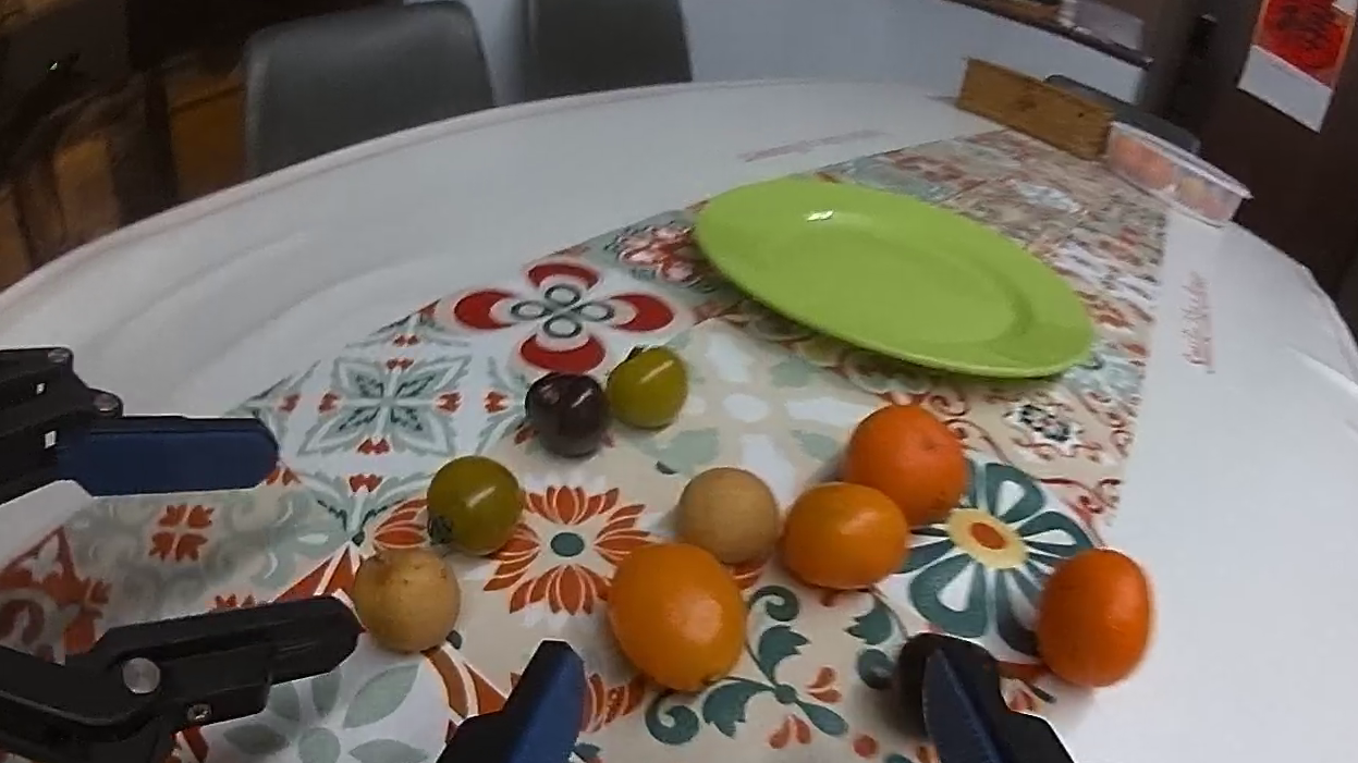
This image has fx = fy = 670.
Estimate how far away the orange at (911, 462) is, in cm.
20.5
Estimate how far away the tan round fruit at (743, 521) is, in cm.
18.5
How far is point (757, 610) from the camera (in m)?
0.18
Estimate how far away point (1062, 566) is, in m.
0.18
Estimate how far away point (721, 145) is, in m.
0.52
